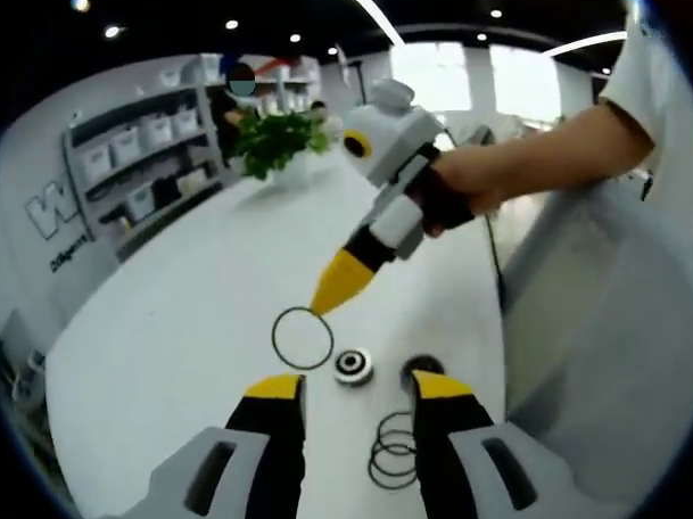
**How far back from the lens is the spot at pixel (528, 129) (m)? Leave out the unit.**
3.341

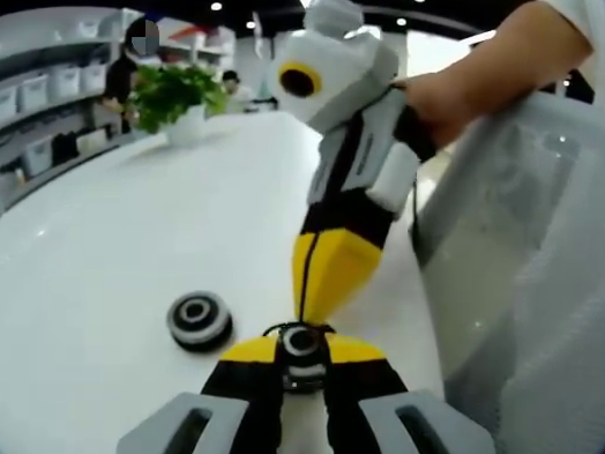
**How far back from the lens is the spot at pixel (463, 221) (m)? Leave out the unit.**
0.207

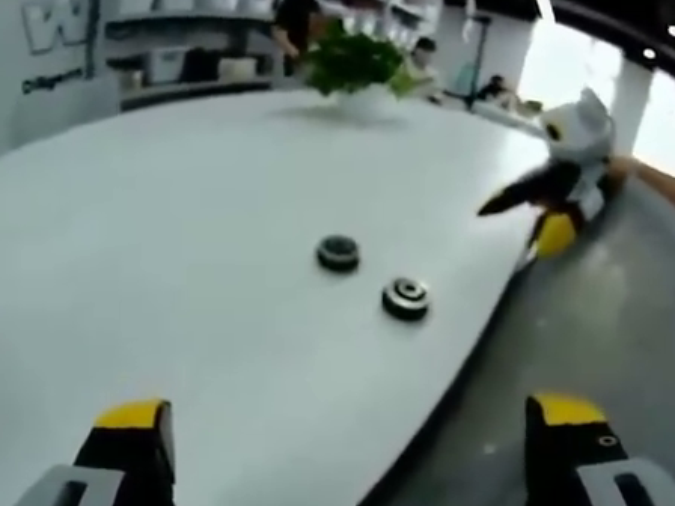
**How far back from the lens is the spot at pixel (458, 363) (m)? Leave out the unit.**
0.237

